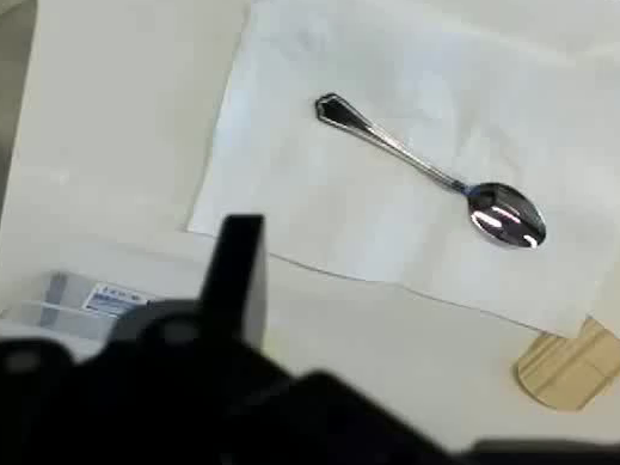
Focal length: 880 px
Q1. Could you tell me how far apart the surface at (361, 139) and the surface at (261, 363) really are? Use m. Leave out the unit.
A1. 0.451

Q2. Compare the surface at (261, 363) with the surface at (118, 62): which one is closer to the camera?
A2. surface at (261, 363)

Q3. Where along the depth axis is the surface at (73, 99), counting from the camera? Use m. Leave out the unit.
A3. 0.546

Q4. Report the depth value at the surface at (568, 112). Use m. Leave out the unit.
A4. 0.548

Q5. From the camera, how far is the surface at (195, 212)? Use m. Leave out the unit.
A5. 0.573

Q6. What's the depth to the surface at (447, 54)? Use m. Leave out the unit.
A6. 0.532

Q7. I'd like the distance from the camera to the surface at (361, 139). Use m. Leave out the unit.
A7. 0.552

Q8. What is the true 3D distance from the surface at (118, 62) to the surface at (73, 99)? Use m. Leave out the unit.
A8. 0.039

